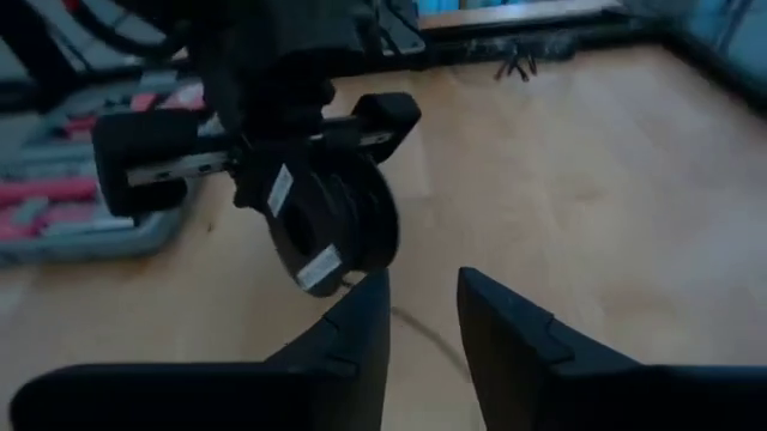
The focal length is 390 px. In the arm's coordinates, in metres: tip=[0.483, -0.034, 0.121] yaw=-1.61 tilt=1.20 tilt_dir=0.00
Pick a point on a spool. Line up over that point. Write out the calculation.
Spool: pixel (330, 228)
Where the gripper would land: below the picture
Gap right in the picture ~ -0.038 m
Gap up in the picture ~ 0.054 m
Picture right, in the arm's axes = (cos(yaw), sin(yaw)) = (cos(-1.61), sin(-1.61)) = (-0.039, -0.999)
Picture up, in the arm's axes = (-sin(yaw), cos(yaw)) = (0.999, -0.039)
Move = gap right * picture right + gap up * picture up = -0.038 * (-0.039, -0.999) + 0.054 * (0.999, -0.039) = (0.055, 0.036) m
New position = tip + move = (0.483, -0.034) + (0.055, 0.036) = (0.538, 0.002) m
Distance to move = sqrt(0.055**2 + 0.036**2) = 0.066 m
Lined up before moving (within 0.02 m)? 0.066 >= 0.02, so no
